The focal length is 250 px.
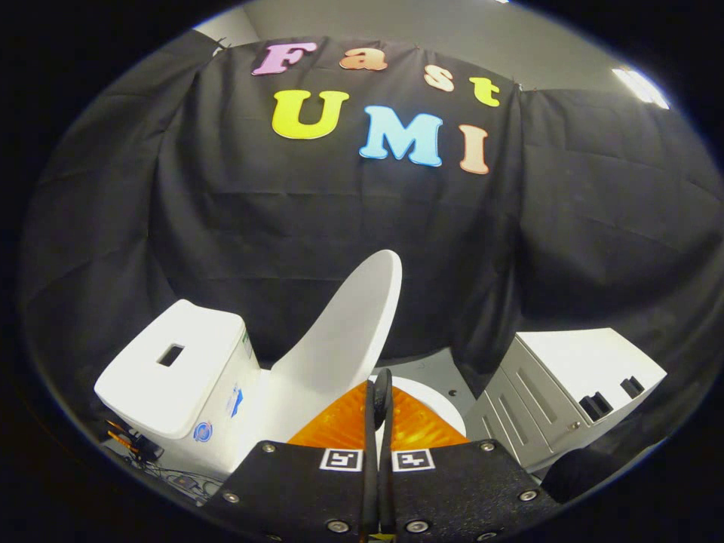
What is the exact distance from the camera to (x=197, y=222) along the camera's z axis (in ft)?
2.87

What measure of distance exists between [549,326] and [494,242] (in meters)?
0.58

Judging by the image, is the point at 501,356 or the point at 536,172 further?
the point at 501,356

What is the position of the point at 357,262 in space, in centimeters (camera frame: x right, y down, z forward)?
(-2.2, -4.3, 106.0)

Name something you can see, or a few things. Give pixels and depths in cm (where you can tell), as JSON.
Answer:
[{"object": "white cabinet", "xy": [576, 381], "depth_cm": 30.3}, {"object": "tank", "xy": [174, 368]}, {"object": "white toilet lid", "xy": [345, 335]}]

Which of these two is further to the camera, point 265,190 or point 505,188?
point 505,188

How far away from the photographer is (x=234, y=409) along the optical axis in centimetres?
32.4

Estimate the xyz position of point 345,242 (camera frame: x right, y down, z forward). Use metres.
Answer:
(-0.069, -0.139, 1.027)

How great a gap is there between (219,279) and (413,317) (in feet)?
3.13

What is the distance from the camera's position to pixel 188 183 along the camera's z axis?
80.5 centimetres

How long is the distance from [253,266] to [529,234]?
4.190 feet

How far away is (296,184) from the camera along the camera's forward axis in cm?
92.6

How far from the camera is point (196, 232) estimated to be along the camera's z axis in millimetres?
885

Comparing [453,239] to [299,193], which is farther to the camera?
[453,239]

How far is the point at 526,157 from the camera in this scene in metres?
0.98

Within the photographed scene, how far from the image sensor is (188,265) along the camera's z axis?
2.955 feet

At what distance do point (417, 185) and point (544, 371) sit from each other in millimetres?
943

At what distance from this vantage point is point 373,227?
3.379ft
